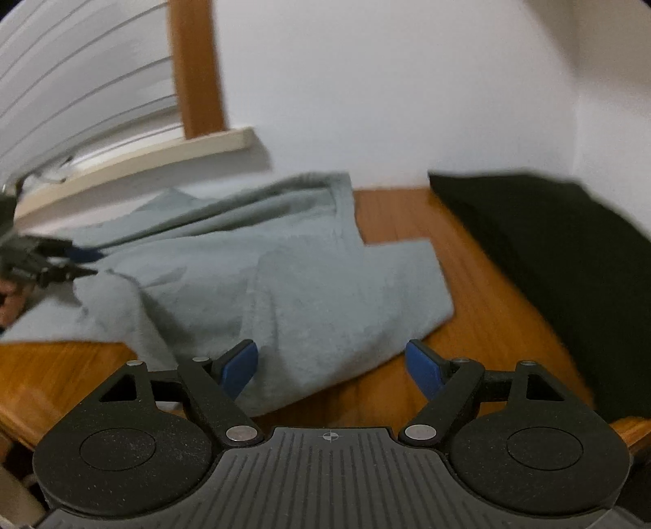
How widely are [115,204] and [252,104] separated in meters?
0.334

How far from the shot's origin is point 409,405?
0.158m

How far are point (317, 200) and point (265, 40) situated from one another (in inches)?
9.89

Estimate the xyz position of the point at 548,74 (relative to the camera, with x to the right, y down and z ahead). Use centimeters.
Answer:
(35.2, -32.4, 31.9)

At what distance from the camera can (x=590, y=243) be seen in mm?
235

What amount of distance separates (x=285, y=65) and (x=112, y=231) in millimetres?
363

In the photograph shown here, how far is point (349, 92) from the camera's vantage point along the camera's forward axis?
0.374 meters

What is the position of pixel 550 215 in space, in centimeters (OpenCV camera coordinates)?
(26.3, -6.8, 29.2)

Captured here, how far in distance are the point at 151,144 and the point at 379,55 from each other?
0.454 m

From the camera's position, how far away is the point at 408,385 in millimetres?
170

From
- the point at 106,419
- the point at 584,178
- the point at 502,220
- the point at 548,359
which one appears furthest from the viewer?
the point at 584,178

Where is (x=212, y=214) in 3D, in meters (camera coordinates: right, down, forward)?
(-0.151, -0.073, 0.357)

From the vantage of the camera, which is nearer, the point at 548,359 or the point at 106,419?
the point at 106,419

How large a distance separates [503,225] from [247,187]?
369 mm

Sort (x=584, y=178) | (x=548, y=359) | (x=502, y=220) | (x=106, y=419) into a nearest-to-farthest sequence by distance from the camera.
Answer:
1. (x=106, y=419)
2. (x=548, y=359)
3. (x=502, y=220)
4. (x=584, y=178)

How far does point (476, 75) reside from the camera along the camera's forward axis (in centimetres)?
34.5

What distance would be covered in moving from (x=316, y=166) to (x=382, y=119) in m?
0.122

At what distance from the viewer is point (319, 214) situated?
35.8 centimetres

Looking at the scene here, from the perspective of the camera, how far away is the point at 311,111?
39.1 centimetres

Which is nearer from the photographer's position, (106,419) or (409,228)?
(106,419)

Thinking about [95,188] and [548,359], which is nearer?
[548,359]

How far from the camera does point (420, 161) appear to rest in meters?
0.427

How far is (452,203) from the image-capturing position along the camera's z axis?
1.194 ft
